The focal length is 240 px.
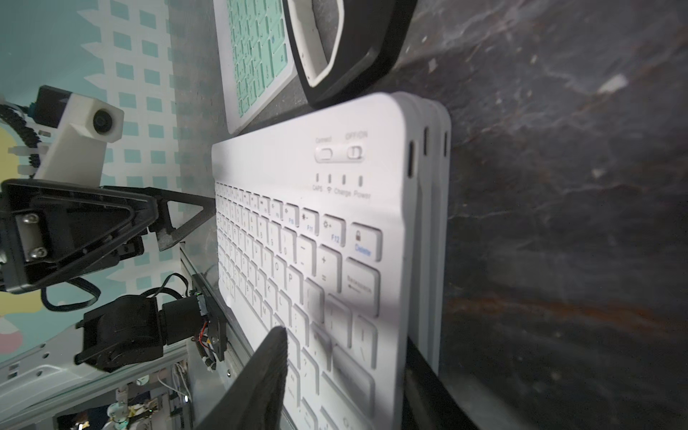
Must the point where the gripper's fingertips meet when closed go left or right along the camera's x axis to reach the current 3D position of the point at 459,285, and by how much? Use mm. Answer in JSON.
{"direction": "right", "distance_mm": 47}

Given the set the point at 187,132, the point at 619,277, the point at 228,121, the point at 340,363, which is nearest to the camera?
the point at 619,277

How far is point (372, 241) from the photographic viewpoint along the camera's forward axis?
7.5 centimetres

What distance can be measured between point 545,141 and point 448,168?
29 mm

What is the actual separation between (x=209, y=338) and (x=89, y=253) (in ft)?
0.97

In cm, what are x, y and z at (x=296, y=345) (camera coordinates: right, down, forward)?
(-2.0, 6.2, 11.8)

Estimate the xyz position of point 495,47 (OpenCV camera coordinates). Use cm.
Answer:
(5.3, -5.1, 8.1)

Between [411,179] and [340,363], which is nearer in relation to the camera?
[411,179]

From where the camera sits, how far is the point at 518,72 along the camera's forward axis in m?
0.08

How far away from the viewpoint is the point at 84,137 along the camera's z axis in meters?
0.21

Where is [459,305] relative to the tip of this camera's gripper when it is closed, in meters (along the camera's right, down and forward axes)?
(0.048, -0.015, 0.000)

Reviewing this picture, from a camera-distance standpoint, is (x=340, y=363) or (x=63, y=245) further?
(x=63, y=245)

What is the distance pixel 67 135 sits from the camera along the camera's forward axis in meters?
0.20

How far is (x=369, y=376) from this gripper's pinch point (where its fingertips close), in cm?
2.0

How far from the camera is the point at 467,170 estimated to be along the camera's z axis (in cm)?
9.0

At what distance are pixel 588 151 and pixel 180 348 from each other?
0.93m

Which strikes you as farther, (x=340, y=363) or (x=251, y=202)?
(x=251, y=202)

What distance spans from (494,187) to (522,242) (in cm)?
1.9

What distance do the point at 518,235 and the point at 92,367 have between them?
48.5 centimetres

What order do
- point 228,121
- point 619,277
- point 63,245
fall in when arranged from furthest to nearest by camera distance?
point 228,121, point 63,245, point 619,277

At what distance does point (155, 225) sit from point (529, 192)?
33.2cm

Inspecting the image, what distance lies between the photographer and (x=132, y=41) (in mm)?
560

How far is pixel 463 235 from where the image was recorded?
0.303ft

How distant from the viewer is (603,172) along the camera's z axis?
6.4 cm

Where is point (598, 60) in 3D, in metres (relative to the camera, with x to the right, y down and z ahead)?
(0.069, -0.037, 0.064)

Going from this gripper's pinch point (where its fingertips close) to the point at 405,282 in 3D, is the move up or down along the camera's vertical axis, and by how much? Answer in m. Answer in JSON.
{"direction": "up", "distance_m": 0.031}

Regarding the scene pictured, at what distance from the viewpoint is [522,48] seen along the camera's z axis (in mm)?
75
